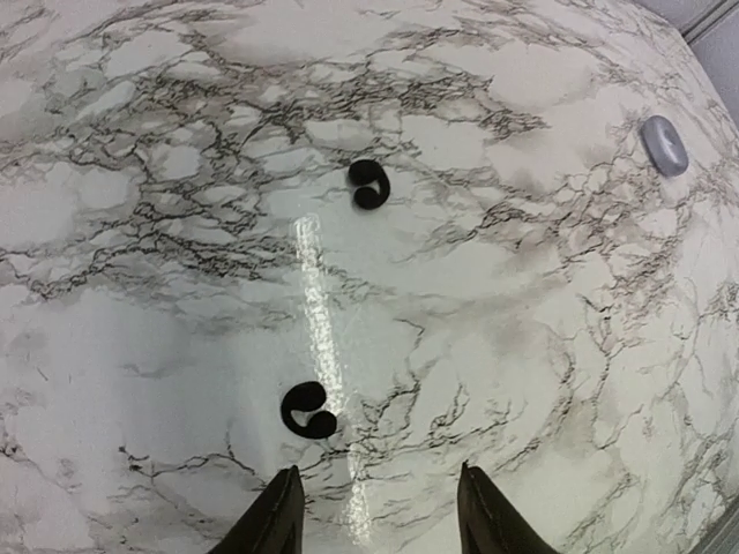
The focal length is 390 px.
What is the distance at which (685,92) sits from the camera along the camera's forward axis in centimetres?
38.9

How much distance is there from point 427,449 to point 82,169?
0.235 m

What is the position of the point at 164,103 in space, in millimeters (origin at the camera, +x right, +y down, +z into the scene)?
(-123, -105, 186)

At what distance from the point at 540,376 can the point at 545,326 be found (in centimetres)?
3.0

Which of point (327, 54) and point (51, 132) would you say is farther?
point (327, 54)

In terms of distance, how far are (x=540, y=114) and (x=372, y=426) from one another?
0.823 feet

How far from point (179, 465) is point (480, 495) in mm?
138

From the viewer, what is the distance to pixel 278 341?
17.4cm

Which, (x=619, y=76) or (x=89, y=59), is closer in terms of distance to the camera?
(x=89, y=59)

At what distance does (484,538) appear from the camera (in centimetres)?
6.7

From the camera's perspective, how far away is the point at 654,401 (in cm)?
22.8

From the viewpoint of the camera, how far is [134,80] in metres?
0.185

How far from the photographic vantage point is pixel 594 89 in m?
0.300

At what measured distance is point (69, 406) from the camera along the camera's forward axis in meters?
0.138

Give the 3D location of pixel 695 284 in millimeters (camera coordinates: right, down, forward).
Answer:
(292, 0, 275)

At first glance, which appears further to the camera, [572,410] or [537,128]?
[537,128]

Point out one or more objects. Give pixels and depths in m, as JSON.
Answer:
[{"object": "table", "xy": [174, 290], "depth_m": 0.166}]

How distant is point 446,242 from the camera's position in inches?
8.26
